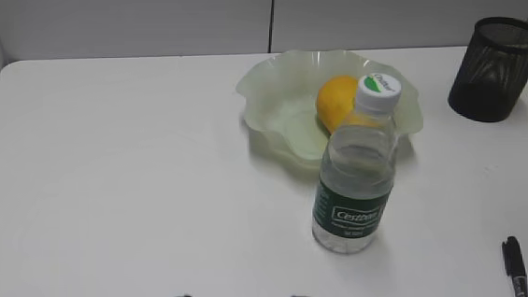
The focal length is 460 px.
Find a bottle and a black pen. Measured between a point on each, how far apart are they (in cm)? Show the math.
Bottle: at (358, 158), depth ≈ 36.2 cm
Black pen: at (512, 252), depth ≈ 43.4 cm
Gap in the image plane ≈ 18.2 cm
Depth gap = 43.4 - 36.2 = 7.2 cm
Distance = √(gap in the image plane² + depth gap²) = √(18.2² + 7.2²) = 19.6 cm
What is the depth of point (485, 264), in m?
0.43
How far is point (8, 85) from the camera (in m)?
0.64
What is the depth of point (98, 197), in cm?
49.1
